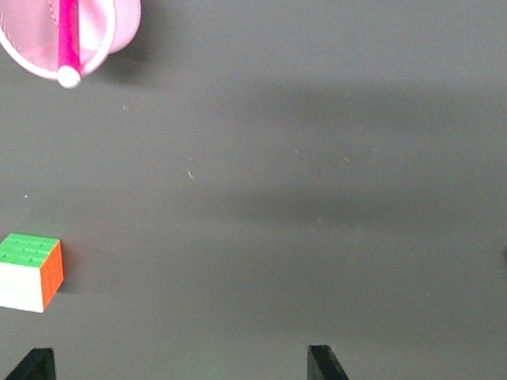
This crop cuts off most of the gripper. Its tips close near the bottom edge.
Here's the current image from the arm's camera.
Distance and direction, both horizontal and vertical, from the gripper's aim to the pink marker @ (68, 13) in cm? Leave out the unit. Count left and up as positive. [9.7, 19.7]
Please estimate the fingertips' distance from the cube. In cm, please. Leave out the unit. 34.0
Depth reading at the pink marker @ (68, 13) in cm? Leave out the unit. 32.5
